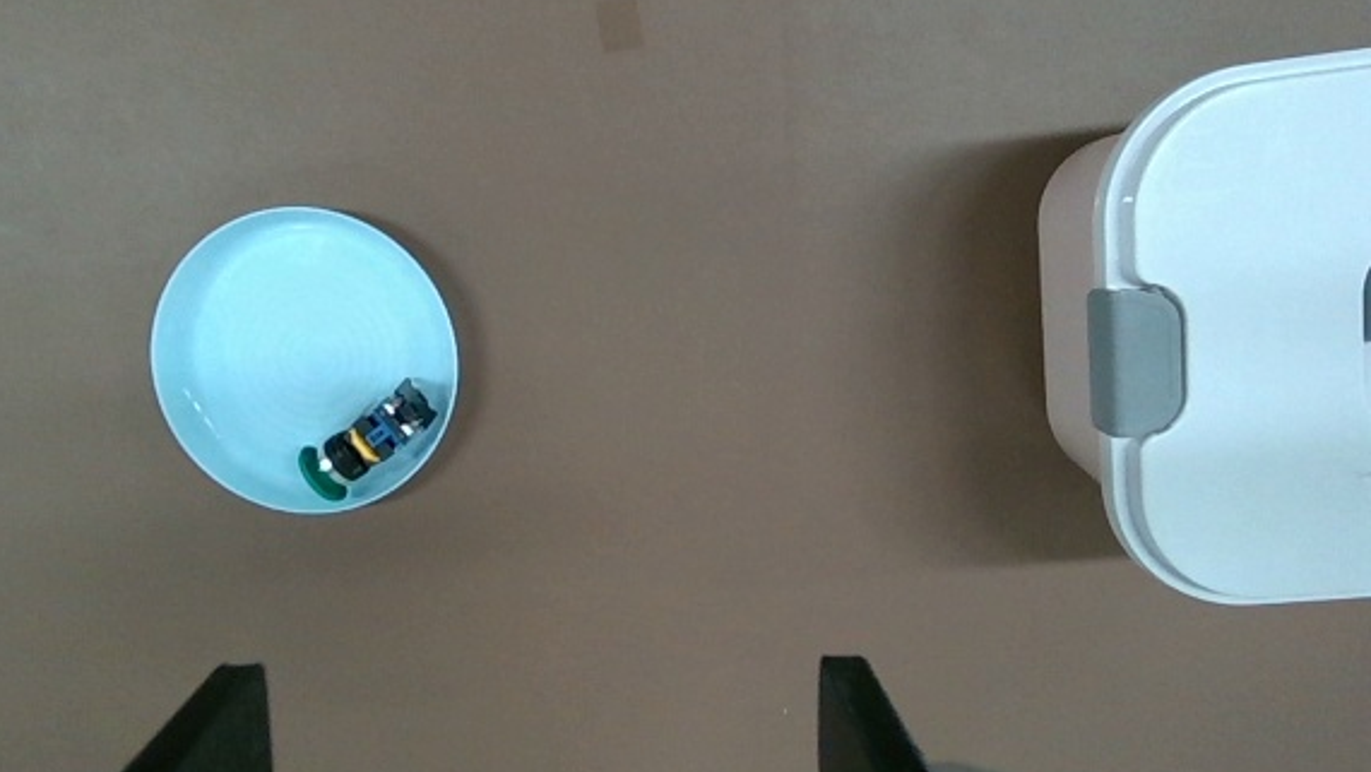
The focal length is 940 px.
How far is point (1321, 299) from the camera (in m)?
0.39
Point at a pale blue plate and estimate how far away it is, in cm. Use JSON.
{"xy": [294, 318], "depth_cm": 56.3}
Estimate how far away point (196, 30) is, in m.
0.54
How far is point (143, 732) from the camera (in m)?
0.61
